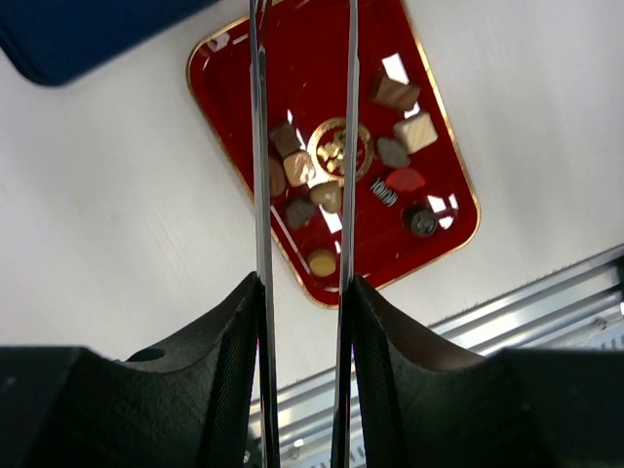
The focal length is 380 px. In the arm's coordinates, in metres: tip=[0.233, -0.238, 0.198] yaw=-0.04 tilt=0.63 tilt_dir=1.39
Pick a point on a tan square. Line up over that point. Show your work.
Tan square: pixel (414, 132)
Going straight down, the gripper lands at: (283, 205)
Error right in the picture ~ 0.104 m
Error up in the picture ~ 0.060 m
Picture right, in the arm's axes = (cos(yaw), sin(yaw)) = (cos(-0.04), sin(-0.04)) = (0.999, -0.040)
Picture up, in the arm's axes = (-sin(yaw), cos(yaw)) = (0.040, 0.999)
Move = error right * picture right + error up * picture up = 0.104 * (0.999, -0.040) + 0.060 * (0.040, 0.999) = (0.106, 0.056) m
New position = tip + move = (0.233, -0.238) + (0.106, 0.056) = (0.339, -0.182) m
Distance to move = sqrt(0.106**2 + 0.056**2) = 0.120 m
Lined up before moving (within 0.02 m)? 0.120 >= 0.02, so no
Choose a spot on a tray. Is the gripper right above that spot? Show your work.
Tray: pixel (306, 39)
Going straight down, the gripper lands at: (283, 205)
Error right in the picture ~ 0.019 m
Error up in the picture ~ 0.128 m
Picture right, in the arm's axes = (cos(yaw), sin(yaw)) = (cos(-0.04), sin(-0.04)) = (0.999, -0.040)
Picture up, in the arm's axes = (-sin(yaw), cos(yaw)) = (0.040, 0.999)
Move = error right * picture right + error up * picture up = 0.019 * (0.999, -0.040) + 0.128 * (0.040, 0.999) = (0.024, 0.127) m
New position = tip + move = (0.233, -0.238) + (0.024, 0.127) = (0.257, -0.111) m
Distance to move = sqrt(0.024**2 + 0.127**2) = 0.129 m
Lined up (within 0.02 m)? 0.129 >= 0.02, so no
